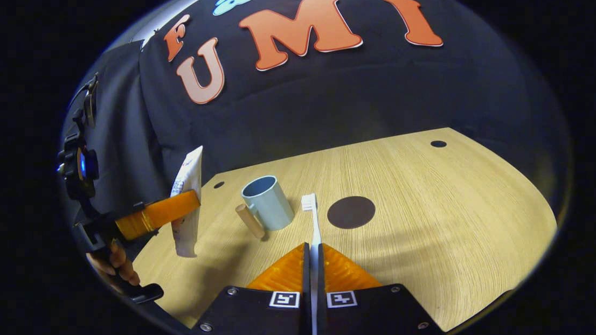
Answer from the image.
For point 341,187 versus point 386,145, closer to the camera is point 341,187.
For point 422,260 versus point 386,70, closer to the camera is point 422,260.
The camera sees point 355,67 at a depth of 44.6 cm.
